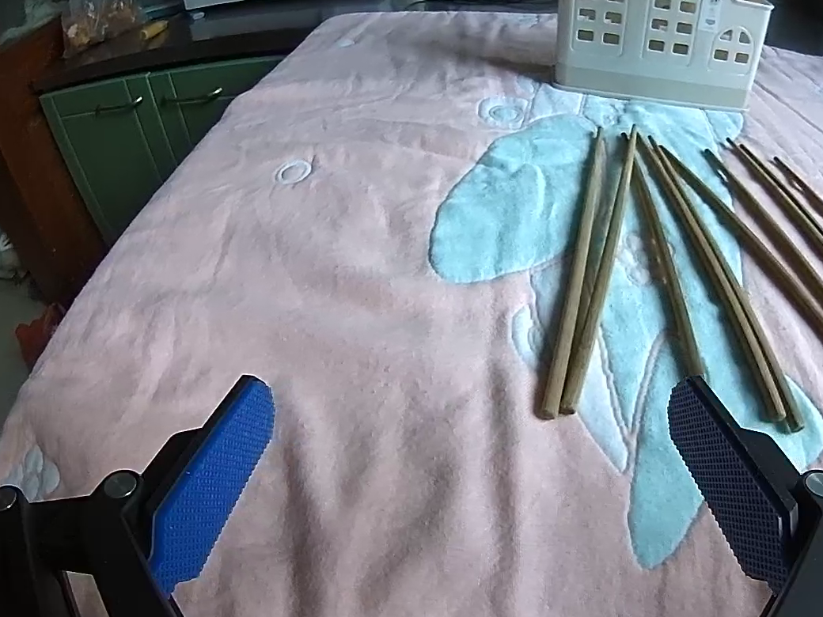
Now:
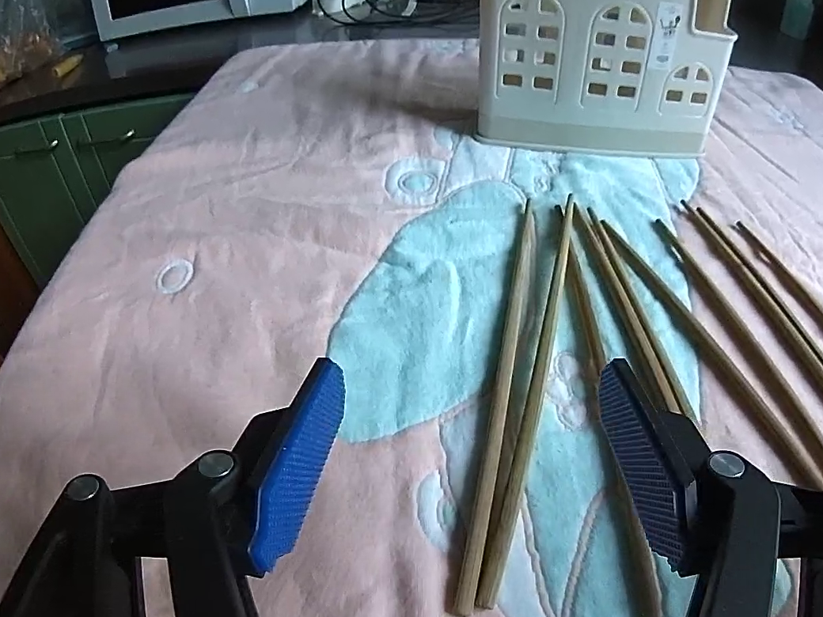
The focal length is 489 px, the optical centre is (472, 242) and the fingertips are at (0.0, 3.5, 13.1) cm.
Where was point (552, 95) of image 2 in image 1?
[618, 49]
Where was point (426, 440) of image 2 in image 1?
[520, 284]
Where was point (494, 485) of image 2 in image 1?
[575, 322]
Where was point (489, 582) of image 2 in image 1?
[571, 393]
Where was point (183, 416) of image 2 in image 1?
[304, 267]
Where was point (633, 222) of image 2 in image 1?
[686, 150]
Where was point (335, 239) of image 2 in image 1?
[439, 146]
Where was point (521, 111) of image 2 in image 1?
[593, 62]
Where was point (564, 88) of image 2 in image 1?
[628, 43]
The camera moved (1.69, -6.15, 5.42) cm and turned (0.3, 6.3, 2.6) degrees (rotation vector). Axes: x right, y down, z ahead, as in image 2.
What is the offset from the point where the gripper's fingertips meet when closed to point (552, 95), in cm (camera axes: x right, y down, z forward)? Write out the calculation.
Same point in image 1: (618, 49)
Lens distortion: too large to triangulate
Depth by eye ≈ 33.9 cm
Right of the camera ≈ 5.8 cm
Down from the camera ≈ -10.6 cm
Offset = (right, down, depth) − fingertips = (5.8, -10.6, 33.9) − (0.0, 3.5, 13.1) = (5.8, -14.1, 20.8) cm
Between the fingers? no
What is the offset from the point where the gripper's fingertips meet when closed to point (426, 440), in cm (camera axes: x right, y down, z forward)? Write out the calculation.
Same point in image 1: (520, 284)
Lens distortion: too large to triangulate
Depth by eye ≈ 19.3 cm
Right of the camera ≈ -1.9 cm
Down from the camera ≈ 8.4 cm
Offset = (right, down, depth) − fingertips = (-1.9, 8.4, 19.3) − (0.0, 3.5, 13.1) = (-1.9, 4.9, 6.2) cm
Between the fingers? no
